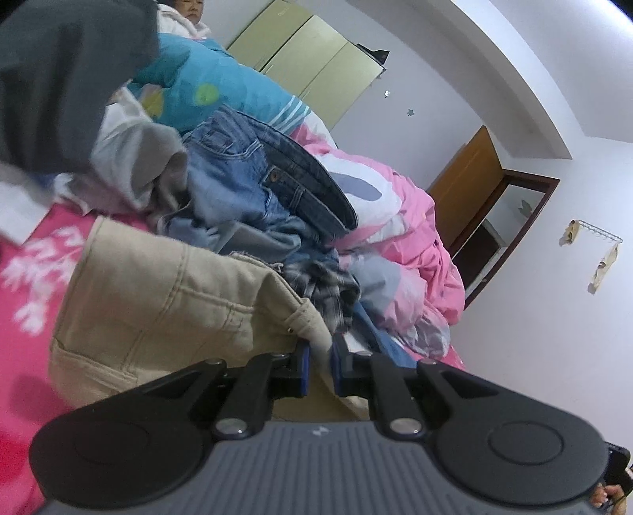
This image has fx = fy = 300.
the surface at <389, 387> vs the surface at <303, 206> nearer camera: surface at <389, 387>
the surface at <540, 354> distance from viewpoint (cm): 137
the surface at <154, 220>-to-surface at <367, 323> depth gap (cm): 19
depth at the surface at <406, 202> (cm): 80
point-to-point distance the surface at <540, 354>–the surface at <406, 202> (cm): 142
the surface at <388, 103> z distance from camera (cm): 235
